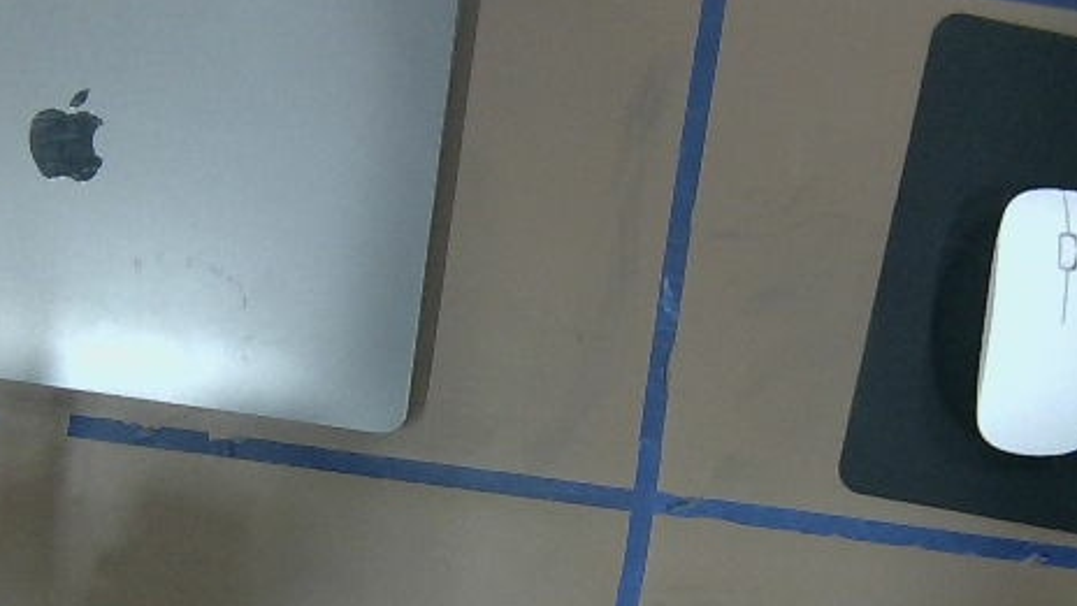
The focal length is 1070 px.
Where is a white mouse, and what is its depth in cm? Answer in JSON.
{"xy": [1061, 261], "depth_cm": 44.2}
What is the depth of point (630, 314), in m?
0.464
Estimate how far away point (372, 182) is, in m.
0.450
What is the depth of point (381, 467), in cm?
46.9
